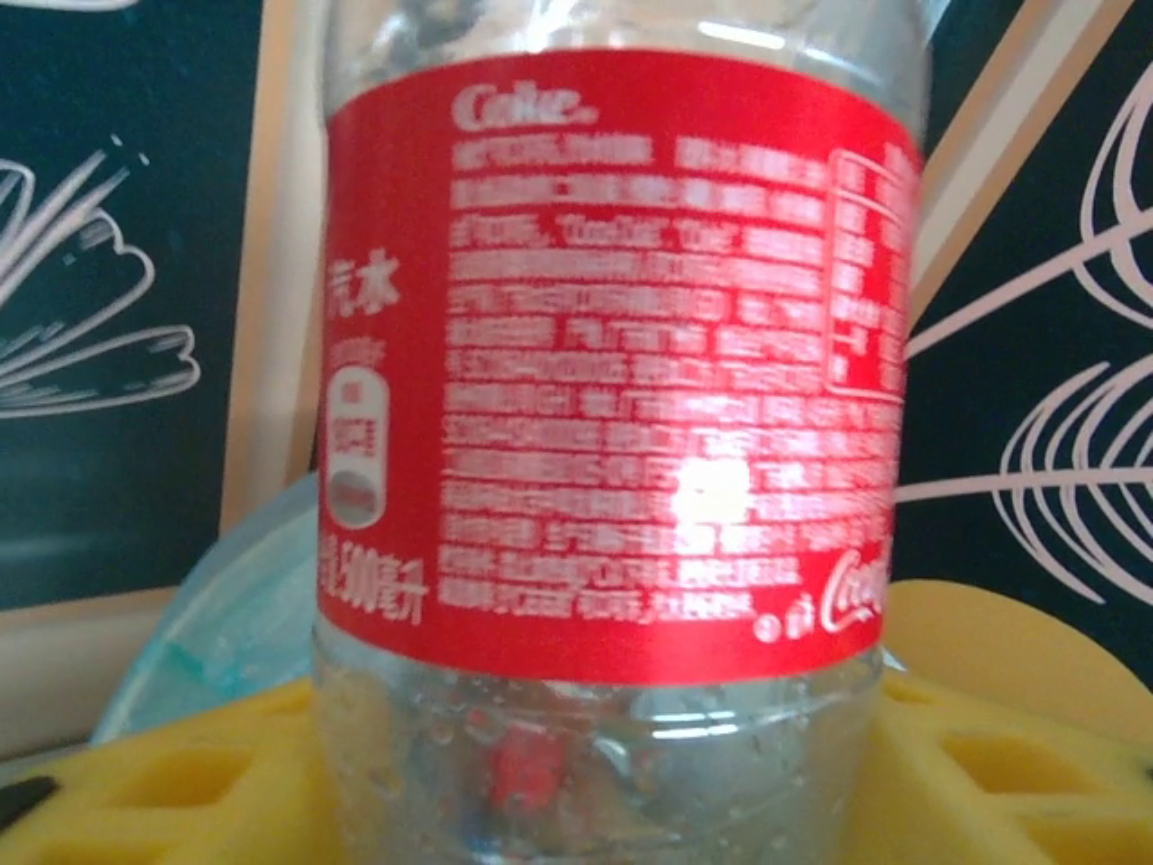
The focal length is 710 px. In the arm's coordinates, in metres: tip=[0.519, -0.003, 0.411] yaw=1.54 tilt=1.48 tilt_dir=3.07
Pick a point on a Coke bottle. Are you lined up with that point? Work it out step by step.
Coke bottle: pixel (613, 361)
Going straight down, the gripper lands at: (591, 702)
Error right in the image ≈ -0.016 m, after correcting for the viewing angle (in raw pixels, the point is right of the landing spot)
Error up in the image ≈ -0.008 m, after correcting for the viewing angle (in raw pixels, the point is above the landing spot)
Image right, in the arm's axes = (cos(yaw), sin(yaw)) = (cos(1.54), sin(1.54)) = (0.031, 1.000)
Image up, in the arm's axes = (-sin(yaw), cos(yaw)) = (-1.000, 0.031)
Move = error right × image right + error up × image up = -0.016 × (0.031, 1.000) + (-0.008) × (-1.000, 0.031) = (0.008, -0.016) m
New position = tip + move = (0.519, -0.003) + (0.008, -0.016) = (0.527, -0.019) m
Length of the move = √(0.008² + (-0.016)²) = 0.018 m
Lined up (within 0.02 m)? 0.018 < 0.02, so yes
